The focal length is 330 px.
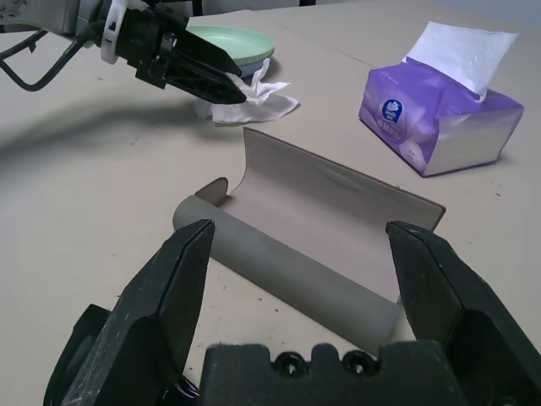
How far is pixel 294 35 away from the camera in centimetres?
64.5

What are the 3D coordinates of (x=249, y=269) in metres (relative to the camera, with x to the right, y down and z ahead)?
(-0.011, 0.043, 0.208)

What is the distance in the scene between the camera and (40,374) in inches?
6.35

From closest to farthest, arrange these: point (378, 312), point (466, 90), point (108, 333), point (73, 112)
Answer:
point (108, 333) → point (378, 312) → point (466, 90) → point (73, 112)

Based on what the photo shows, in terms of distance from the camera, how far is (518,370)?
6.3 cm

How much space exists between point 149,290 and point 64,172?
0.24m

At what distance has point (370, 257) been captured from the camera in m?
0.23

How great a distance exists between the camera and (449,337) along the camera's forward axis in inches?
3.15

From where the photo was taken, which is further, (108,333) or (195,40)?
(195,40)

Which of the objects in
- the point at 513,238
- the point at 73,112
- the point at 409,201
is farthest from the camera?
the point at 73,112

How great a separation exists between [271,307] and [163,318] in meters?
0.13

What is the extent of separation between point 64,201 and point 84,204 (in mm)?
16

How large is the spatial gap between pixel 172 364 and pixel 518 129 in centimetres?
48.4

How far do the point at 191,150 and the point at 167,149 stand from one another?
2.2 cm

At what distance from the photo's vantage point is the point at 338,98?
0.44 meters

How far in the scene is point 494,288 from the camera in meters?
0.23

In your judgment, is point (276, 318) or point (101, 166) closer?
point (276, 318)

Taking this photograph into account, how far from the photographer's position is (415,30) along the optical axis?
761 mm

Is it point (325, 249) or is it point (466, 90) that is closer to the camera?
point (325, 249)

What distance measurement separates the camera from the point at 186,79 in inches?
11.82

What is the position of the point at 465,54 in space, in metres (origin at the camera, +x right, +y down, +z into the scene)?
(0.186, -0.137, 0.312)

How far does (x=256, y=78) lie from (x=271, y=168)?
14.7cm

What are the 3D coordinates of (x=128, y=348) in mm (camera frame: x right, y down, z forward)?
(-29, 32, 70)
